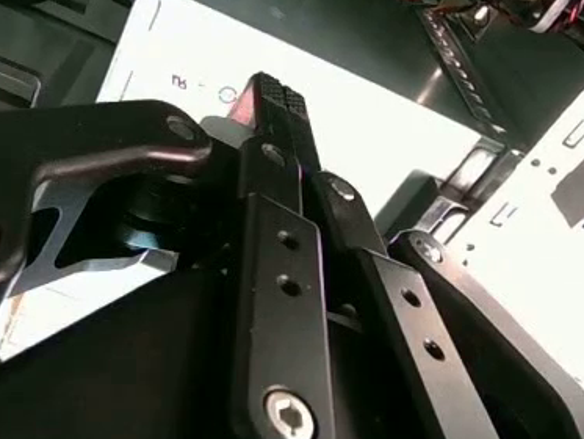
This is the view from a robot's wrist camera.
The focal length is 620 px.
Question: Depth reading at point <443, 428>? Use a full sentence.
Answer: From the viewpoint of this photo, point <443, 428> is 73 millimeters away.

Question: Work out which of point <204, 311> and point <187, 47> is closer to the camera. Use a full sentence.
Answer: Comparing point <204, 311> with point <187, 47>, the nearer to the camera is point <204, 311>.

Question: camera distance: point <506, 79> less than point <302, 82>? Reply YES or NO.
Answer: NO.

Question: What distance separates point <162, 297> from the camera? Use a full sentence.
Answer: The depth of point <162, 297> is 83 millimeters.

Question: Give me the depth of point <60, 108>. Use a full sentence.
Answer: The distance from the camera to point <60, 108> is 98 millimeters.

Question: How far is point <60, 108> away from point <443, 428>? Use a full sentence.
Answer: A string stretched from point <60, 108> to point <443, 428> would measure 73 millimeters.

